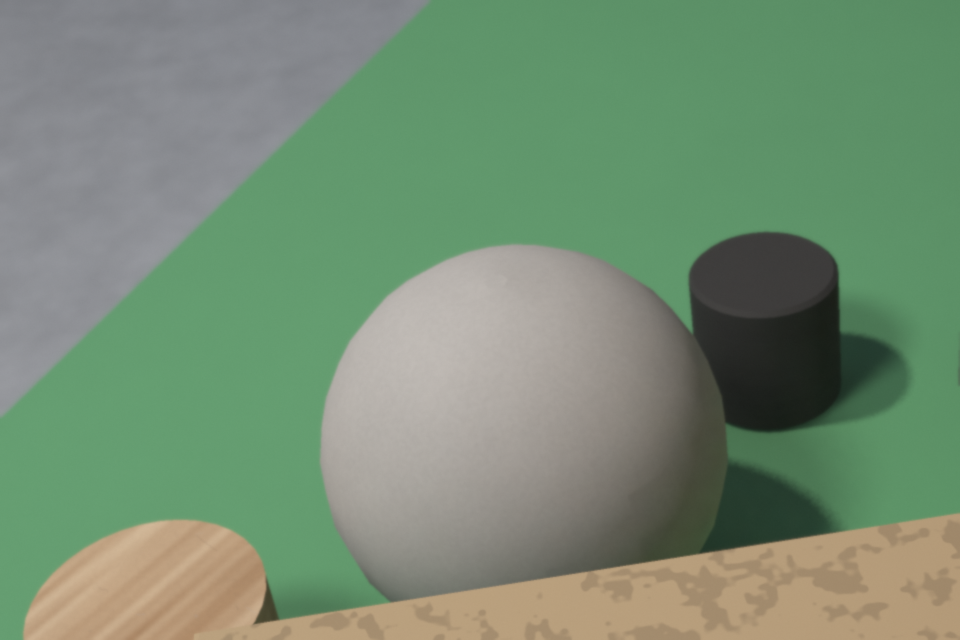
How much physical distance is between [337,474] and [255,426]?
0.290 feet

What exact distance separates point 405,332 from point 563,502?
1.43 inches

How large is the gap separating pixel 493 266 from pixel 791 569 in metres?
0.098

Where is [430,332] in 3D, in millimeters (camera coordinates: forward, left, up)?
(256, 7, -2)

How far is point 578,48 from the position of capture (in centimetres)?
46.5

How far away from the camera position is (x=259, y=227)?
0.413 meters

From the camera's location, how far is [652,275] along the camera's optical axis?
0.372m

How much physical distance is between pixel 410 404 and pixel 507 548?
0.084 feet

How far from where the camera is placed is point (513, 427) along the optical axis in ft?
0.807

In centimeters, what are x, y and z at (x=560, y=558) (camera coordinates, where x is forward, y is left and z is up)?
(24.9, -1.2, -3.5)

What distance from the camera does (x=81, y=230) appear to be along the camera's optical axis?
6.339ft

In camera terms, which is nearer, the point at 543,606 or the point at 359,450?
the point at 543,606

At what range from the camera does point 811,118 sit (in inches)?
16.43

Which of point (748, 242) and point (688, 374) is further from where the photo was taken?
point (748, 242)

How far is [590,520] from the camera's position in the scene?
0.248m

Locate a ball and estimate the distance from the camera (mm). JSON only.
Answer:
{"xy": [520, 427], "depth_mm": 246}

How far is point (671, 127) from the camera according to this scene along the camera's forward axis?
42.3cm

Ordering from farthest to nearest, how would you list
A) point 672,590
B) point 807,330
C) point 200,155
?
point 200,155 > point 807,330 > point 672,590
